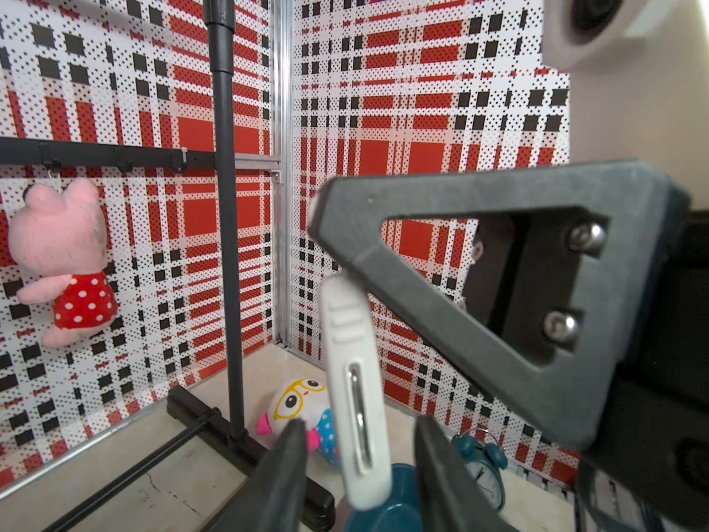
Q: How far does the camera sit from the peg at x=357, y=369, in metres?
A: 0.074
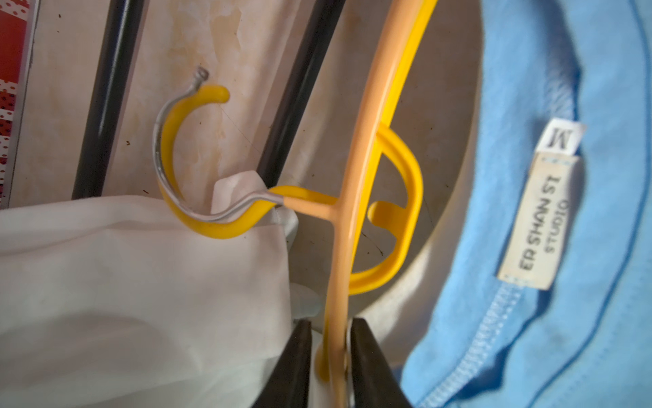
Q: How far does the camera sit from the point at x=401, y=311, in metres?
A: 0.097
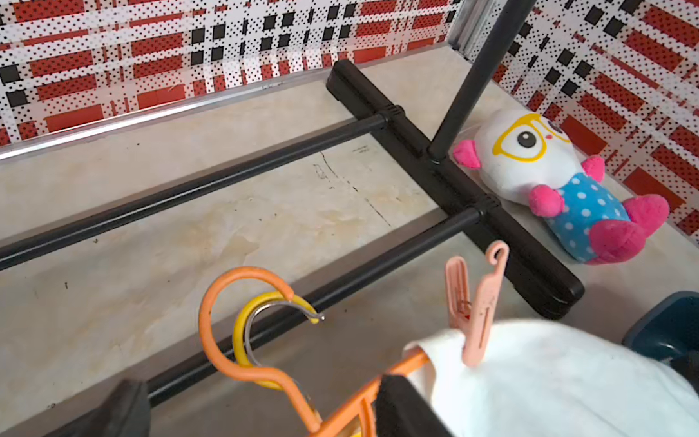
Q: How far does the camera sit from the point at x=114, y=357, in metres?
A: 0.349
